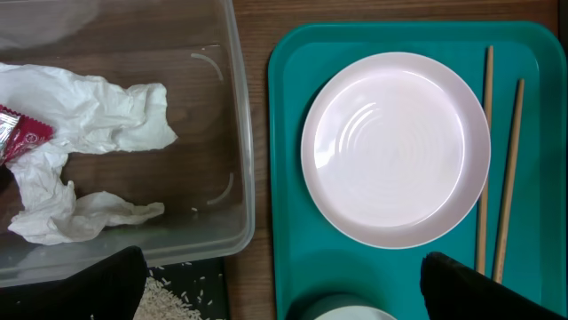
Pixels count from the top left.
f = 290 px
To be in line with the red wrapper, the fingertips should slide 20.7cm to the left.
Seen from the wrist camera, the plate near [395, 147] is offset from the fingertips by 11.2cm to the right.
The forward distance from the fingertips along the gripper's axis to the red wrapper is 13.9cm.
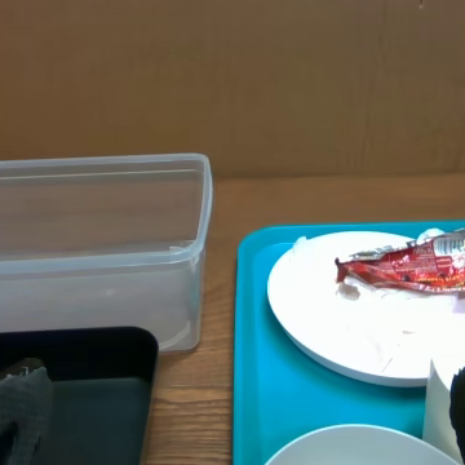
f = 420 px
To be in line with the plate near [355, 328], the fingertips should slide 8.2cm to the right.
Seen from the wrist camera, the wrapper is offset from the fingertips by 13.3cm to the right.
The forward distance from the fingertips along the gripper's axis to the wrapper is 22.9cm.
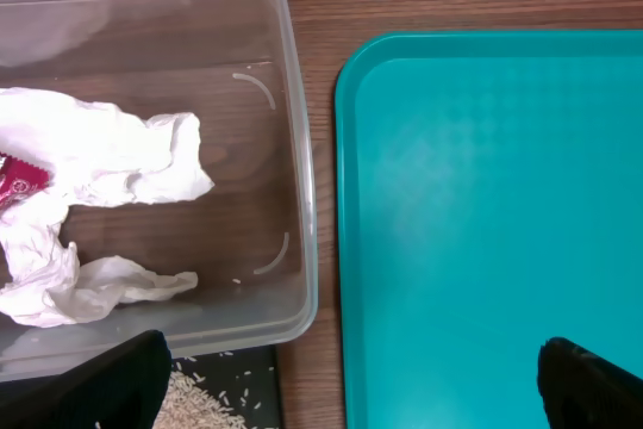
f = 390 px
To be in line with the red wrapper near [4, 192], the fingertips should slide 21.0cm to the left.
The forward distance from the fingertips along the gripper's axis to the red wrapper near [4, 192] is 14.0cm.
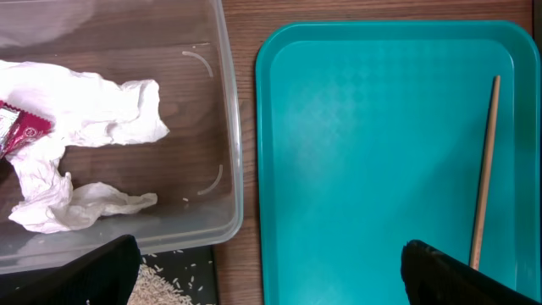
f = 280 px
To be in line with the red wrapper near [22, 131], the fingertips should slide 20.8cm to the left.
The forward distance from the fingertips along the gripper's axis to the red wrapper near [22, 131] is 14.1cm.
